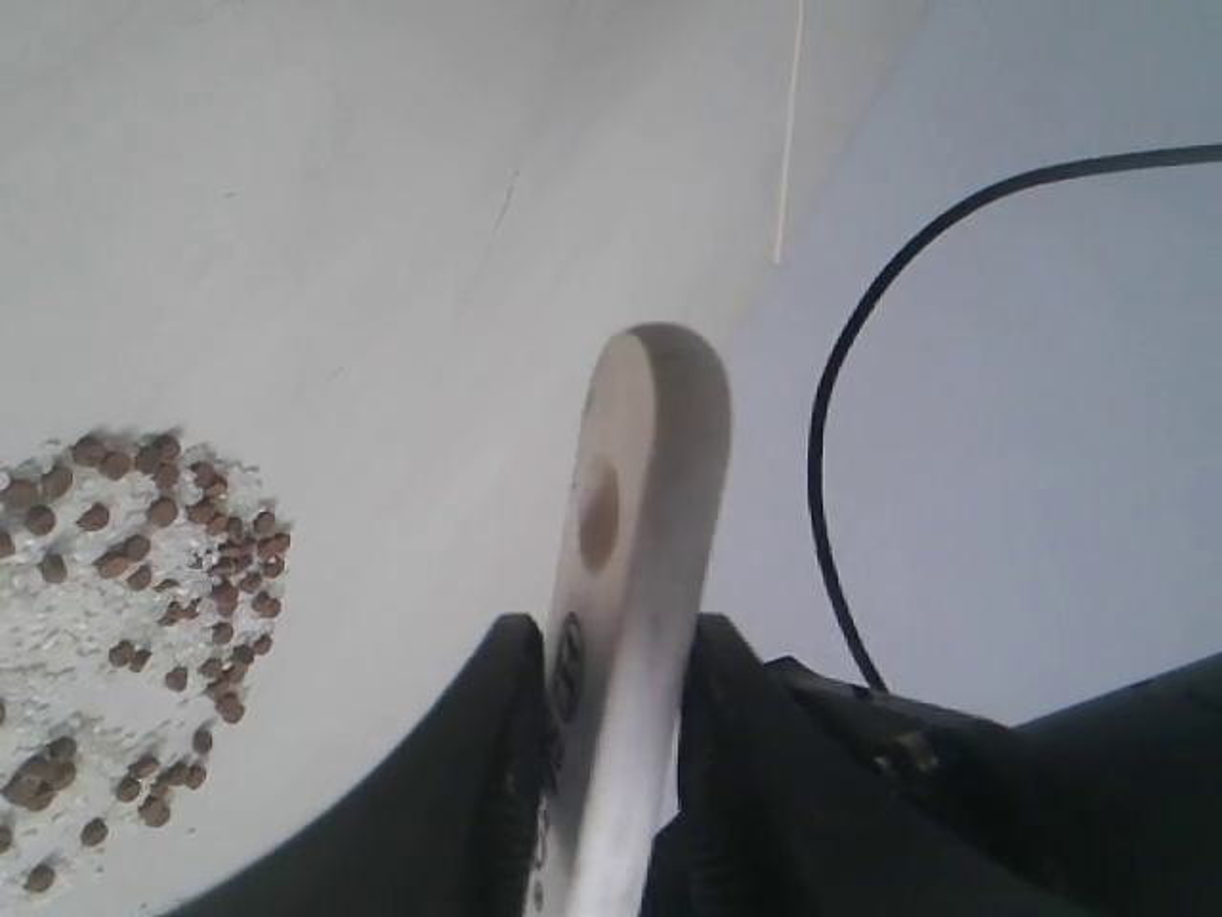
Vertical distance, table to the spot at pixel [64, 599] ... 0.0 centimeters
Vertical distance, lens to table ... 20.1 centimeters
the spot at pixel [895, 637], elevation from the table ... 20.6 centimeters
